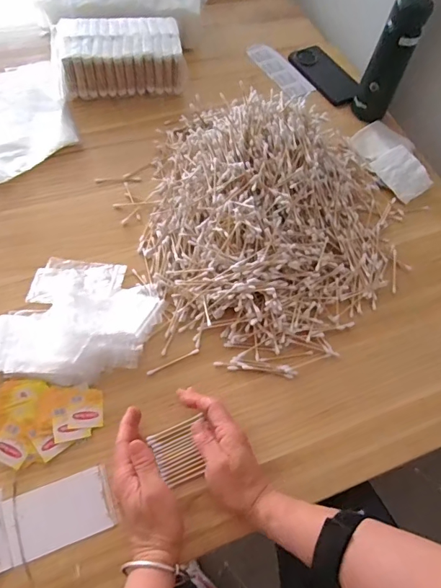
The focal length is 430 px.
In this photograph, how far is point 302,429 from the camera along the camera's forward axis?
0.489 m

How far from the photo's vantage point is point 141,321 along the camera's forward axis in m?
0.512

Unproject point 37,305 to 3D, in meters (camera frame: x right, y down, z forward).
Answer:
(-0.219, 0.013, 0.513)

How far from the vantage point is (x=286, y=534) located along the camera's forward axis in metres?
0.372

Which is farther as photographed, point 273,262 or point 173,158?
point 173,158

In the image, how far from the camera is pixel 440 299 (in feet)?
1.851

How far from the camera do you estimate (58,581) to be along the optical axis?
0.407m

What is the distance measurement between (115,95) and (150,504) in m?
0.628

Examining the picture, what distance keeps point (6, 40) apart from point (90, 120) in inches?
9.92

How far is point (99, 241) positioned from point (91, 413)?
235 millimetres

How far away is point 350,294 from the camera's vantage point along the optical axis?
563 mm

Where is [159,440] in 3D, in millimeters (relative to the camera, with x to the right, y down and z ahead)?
(-67, 160, 469)

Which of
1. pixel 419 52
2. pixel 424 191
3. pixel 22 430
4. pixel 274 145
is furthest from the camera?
pixel 419 52

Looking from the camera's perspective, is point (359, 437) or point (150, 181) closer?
point (359, 437)

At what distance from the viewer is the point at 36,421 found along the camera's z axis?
46.1cm

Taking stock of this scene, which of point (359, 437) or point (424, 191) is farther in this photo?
point (424, 191)

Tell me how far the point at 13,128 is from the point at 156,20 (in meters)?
0.295

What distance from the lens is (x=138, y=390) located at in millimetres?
493

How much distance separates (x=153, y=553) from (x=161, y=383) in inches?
7.08

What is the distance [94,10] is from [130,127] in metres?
0.214

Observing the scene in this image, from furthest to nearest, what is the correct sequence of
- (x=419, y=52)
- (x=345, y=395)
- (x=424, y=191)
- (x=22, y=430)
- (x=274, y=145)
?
(x=419, y=52), (x=424, y=191), (x=274, y=145), (x=345, y=395), (x=22, y=430)

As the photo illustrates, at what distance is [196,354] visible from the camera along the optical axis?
0.522 metres

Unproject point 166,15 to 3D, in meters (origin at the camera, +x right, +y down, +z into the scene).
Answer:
(-0.090, -0.468, 0.720)
